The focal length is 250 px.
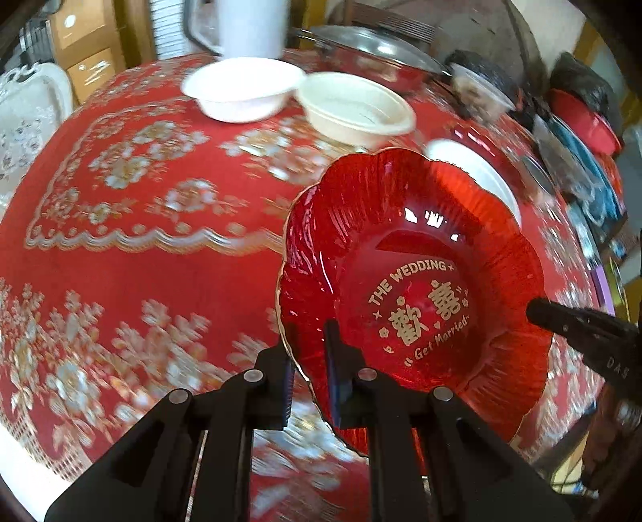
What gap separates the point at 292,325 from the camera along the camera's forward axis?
0.109 metres

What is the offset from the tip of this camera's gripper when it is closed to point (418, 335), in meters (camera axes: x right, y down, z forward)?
(0.073, 0.013, 0.017)

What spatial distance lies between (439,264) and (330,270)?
0.091 metres

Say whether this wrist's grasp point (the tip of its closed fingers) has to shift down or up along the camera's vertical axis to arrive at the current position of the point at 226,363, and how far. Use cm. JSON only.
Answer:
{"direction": "down", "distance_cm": 3.6}

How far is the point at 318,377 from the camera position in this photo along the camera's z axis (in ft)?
0.331

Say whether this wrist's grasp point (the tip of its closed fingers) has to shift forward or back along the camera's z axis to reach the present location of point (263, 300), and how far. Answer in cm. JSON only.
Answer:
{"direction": "forward", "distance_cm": 5.0}

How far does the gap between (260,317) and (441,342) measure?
13.1 cm

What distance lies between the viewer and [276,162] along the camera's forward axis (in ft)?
0.794

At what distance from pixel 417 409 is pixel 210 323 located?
150 mm

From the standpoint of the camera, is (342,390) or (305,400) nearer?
(342,390)

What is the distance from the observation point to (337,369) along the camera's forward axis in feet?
0.270

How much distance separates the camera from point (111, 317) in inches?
6.09

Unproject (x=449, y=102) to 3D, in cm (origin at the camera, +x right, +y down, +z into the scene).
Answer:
(32.6, -37.6, 41.6)

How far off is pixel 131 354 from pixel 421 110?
0.531 metres

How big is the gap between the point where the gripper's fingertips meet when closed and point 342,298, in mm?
32

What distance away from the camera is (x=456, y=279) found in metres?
0.170

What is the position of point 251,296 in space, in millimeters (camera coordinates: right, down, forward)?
(-43, 25, 181)

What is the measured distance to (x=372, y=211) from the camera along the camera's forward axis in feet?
0.549

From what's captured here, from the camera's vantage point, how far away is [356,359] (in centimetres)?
8.7

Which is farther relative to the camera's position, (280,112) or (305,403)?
(280,112)

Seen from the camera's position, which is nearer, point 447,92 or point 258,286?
point 258,286

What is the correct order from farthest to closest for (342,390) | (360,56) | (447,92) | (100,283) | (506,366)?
(447,92) > (360,56) > (100,283) > (506,366) > (342,390)

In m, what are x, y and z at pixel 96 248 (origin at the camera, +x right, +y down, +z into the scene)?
(-0.210, -0.015, 0.177)

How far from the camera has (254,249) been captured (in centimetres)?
19.7

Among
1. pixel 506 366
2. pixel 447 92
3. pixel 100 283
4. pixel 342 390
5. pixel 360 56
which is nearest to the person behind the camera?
pixel 342 390

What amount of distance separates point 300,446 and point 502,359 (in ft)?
0.529

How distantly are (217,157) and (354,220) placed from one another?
0.173m
